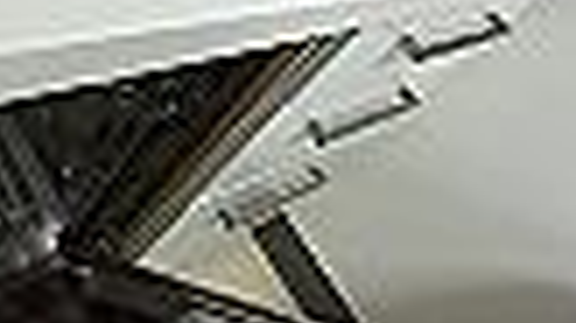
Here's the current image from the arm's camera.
1. Estimate the distance between the camera and the spot at pixel (502, 179). Answer in a sentence.
The spot at pixel (502, 179) sits about 112.2 centimeters away.
2. depth of the spot at pixel (495, 186)
Tell me briefly.
Roughly 113.4 centimeters from the viewpoint.
3. Let me know the depth of the spot at pixel (108, 24). Tell me briefly.
Estimated at 29.2 centimeters.
